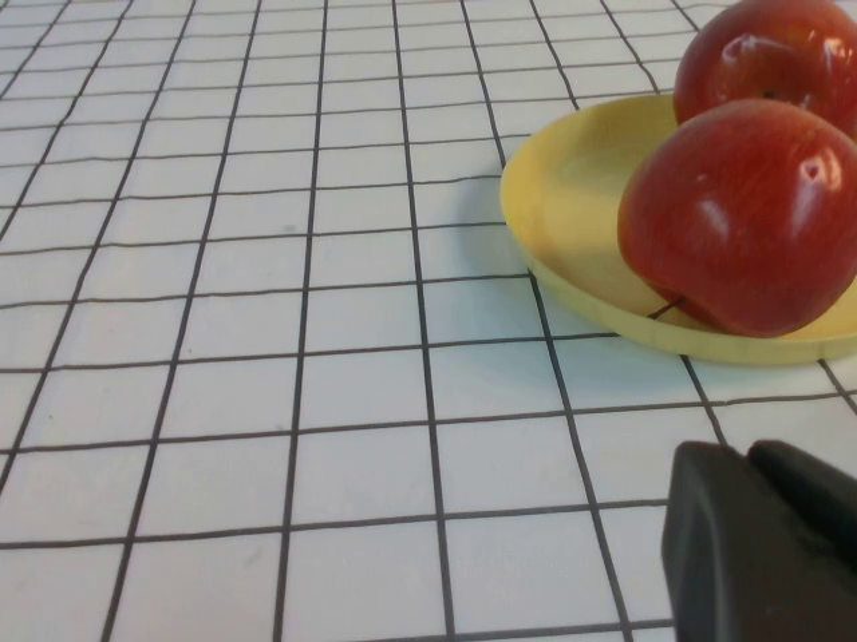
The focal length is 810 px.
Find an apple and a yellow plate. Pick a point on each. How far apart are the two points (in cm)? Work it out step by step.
Apple: pixel (739, 210), depth ~ 24.7 cm
Yellow plate: pixel (567, 177), depth ~ 37.6 cm
Difference in the image plane ~ 4.6 cm
Depth difference = 37.6 - 24.7 = 12.9 cm
Total distance = sqrt(difference in the image plane**2 + depth difference**2) = sqrt(4.6**2 + 12.9**2) = 13.7 cm
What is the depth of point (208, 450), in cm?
27.0
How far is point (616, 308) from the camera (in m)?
0.285
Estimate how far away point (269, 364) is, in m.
0.299
